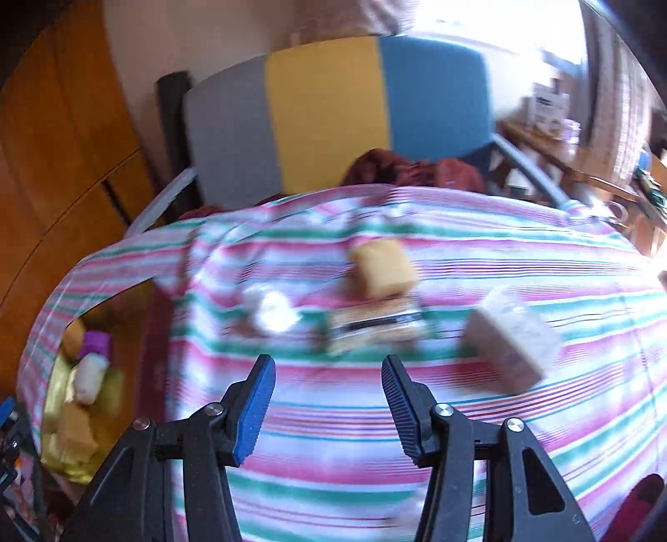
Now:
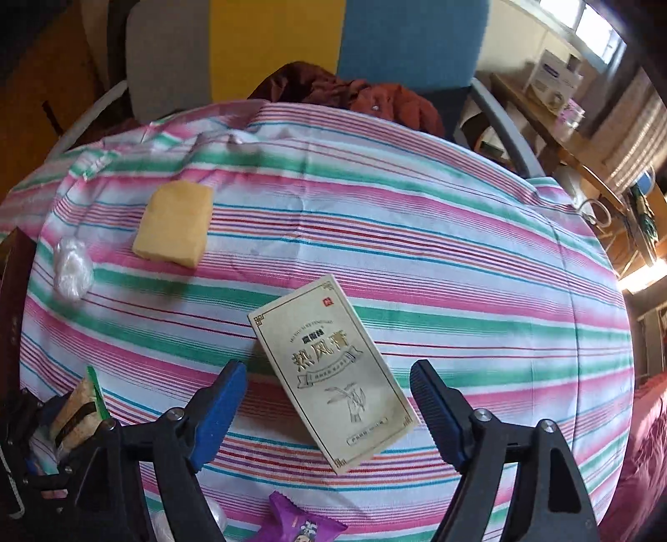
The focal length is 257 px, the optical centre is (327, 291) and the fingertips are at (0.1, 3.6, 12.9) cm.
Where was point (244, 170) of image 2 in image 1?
[400, 236]
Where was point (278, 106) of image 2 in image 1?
[402, 189]
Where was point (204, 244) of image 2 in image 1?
[413, 281]
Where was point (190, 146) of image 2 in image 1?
[346, 219]
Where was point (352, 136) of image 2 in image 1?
[454, 207]
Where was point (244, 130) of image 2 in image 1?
[382, 207]
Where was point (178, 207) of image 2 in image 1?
[384, 258]
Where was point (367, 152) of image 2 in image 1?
[469, 216]
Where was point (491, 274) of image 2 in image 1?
[559, 276]
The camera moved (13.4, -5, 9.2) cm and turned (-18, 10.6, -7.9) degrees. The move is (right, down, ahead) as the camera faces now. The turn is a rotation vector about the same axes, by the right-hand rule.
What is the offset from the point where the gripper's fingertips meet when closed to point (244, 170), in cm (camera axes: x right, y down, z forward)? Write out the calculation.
Match in image 1: (400, 236)
Lens distortion: too large to triangulate
Estimated depth ≈ 21.5 cm
Right of the camera ≈ -7.9 cm
Down from the camera ≈ -11.4 cm
Offset = (right, down, depth) − fingertips = (-7.9, -11.4, 21.5) − (0.1, 3.6, 12.9) = (-8.0, -15.0, 8.6) cm
Between the fingers? no
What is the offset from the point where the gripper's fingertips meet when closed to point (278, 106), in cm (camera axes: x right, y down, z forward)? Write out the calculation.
Match in image 1: (402, 189)
Lens distortion: too large to triangulate
Estimated depth ≈ 22.0 cm
Right of the camera ≈ -5.3 cm
Down from the camera ≈ -19.8 cm
Offset = (right, down, depth) − fingertips = (-5.3, -19.8, 22.0) − (0.1, 3.6, 12.9) = (-5.4, -23.4, 9.1) cm
Between the fingers? no
